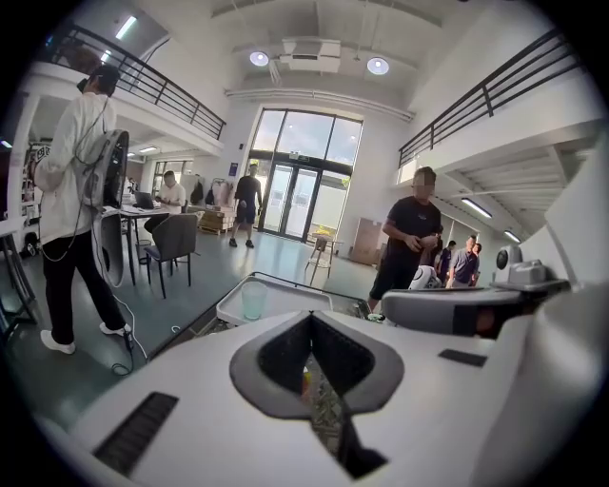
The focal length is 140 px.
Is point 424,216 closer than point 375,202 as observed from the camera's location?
Yes

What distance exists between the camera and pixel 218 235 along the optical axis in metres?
3.15

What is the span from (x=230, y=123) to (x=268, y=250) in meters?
4.77

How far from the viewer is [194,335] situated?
0.965 ft

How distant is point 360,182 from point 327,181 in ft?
3.25

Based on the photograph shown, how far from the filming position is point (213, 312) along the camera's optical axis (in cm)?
39.0

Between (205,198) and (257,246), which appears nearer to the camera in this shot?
(257,246)

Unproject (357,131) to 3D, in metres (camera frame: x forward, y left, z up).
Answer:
(3.837, -1.647, 3.638)

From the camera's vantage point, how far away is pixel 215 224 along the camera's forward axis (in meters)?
3.17

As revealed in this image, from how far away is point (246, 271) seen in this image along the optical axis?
2006 mm

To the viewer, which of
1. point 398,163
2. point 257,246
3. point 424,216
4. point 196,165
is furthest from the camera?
point 196,165

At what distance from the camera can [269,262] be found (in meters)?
2.52

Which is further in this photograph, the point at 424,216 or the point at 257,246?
the point at 257,246

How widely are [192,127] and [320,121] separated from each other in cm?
382.8

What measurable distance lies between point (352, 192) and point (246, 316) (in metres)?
4.25

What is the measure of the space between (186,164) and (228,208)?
10.848 ft

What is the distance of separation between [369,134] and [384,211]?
248.5cm

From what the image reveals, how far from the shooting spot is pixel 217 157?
13.162 feet

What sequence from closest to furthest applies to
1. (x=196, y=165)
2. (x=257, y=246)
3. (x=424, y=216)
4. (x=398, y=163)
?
(x=424, y=216)
(x=257, y=246)
(x=398, y=163)
(x=196, y=165)

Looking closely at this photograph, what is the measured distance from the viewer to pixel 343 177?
13.732ft

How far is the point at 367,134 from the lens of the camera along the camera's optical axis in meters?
3.64

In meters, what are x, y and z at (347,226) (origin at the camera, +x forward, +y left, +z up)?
(4.114, -1.212, 0.493)

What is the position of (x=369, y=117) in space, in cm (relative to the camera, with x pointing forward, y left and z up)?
(352.2, -202.8, 406.3)
